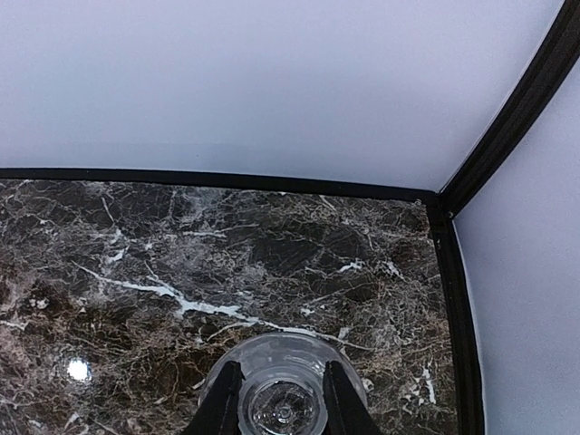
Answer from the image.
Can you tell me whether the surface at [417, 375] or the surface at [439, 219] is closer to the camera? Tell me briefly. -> The surface at [417, 375] is closest.
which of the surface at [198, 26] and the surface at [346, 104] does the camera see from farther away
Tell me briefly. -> The surface at [346, 104] is more distant.
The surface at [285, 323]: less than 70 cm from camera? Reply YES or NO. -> YES
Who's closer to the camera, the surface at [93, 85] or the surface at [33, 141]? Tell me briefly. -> The surface at [93, 85] is the nearer one.
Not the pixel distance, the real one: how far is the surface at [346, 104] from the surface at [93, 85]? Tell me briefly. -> Best guess: 27.5 cm.
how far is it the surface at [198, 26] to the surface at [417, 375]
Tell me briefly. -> It's about 39.1 cm.
